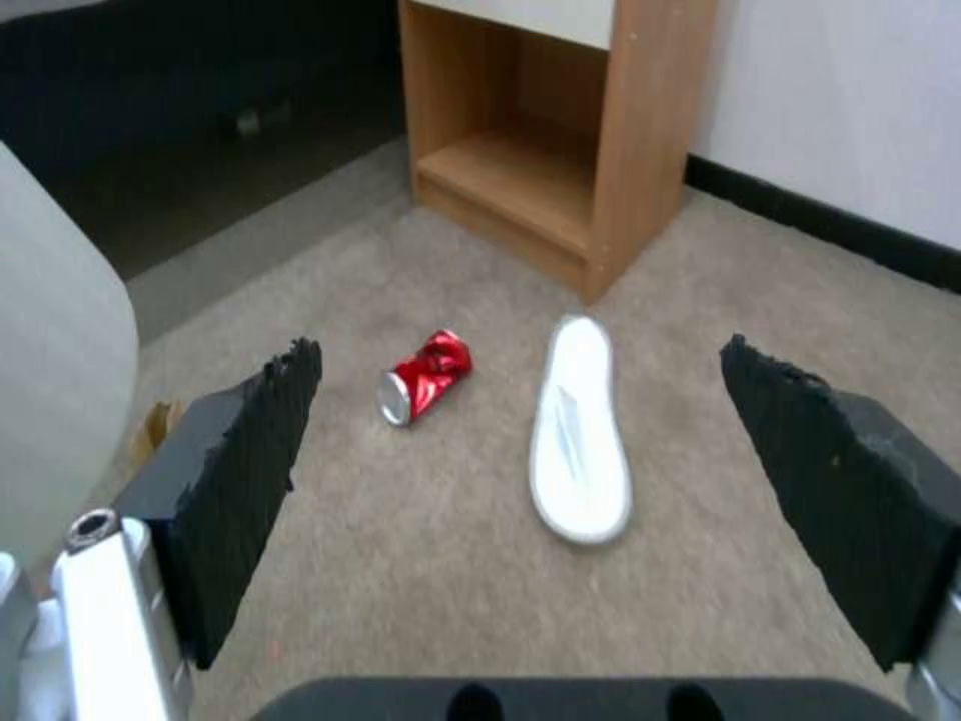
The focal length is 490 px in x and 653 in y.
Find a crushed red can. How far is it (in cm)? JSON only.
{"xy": [426, 377], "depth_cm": 60.0}
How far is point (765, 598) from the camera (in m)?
0.46
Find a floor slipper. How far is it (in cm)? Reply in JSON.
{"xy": [579, 434], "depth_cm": 54.0}
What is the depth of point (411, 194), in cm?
96.1
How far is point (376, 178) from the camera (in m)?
1.01
